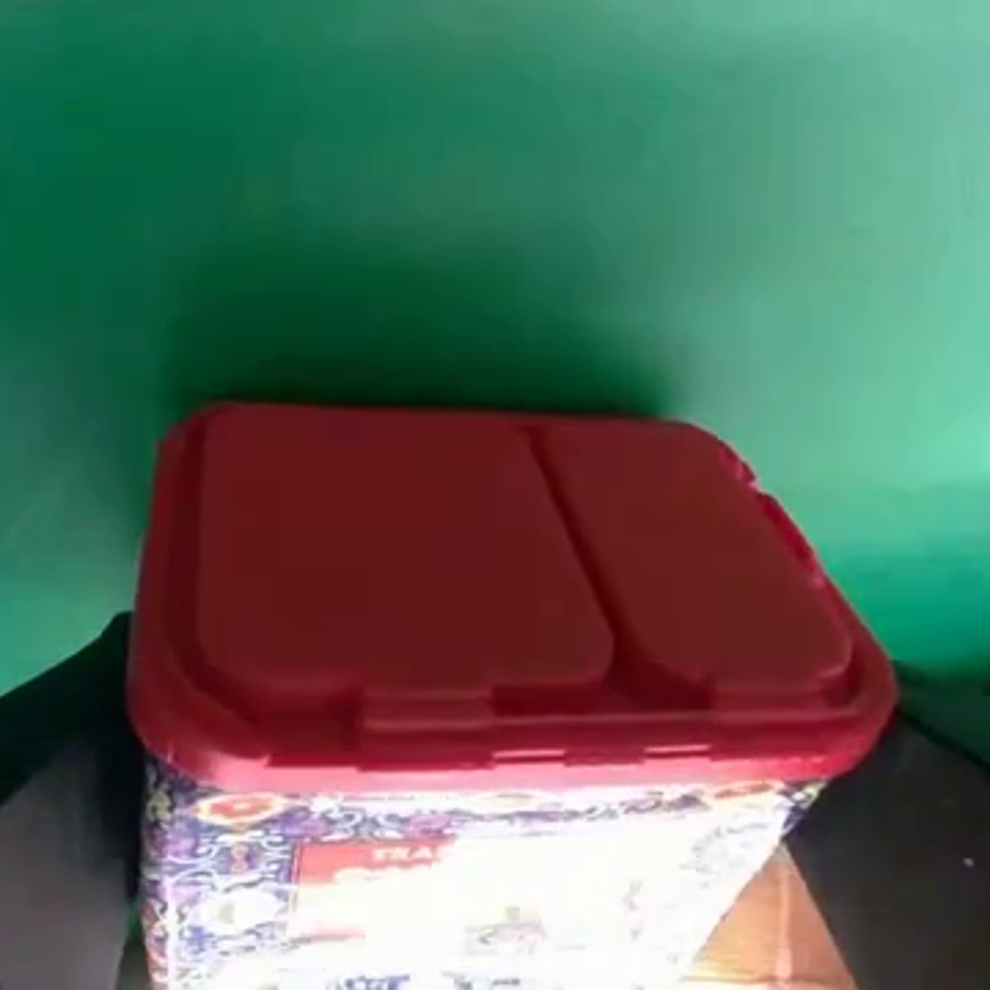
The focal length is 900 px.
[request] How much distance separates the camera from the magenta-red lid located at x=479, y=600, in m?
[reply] 0.076
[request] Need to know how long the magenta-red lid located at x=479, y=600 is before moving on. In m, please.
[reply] 0.063
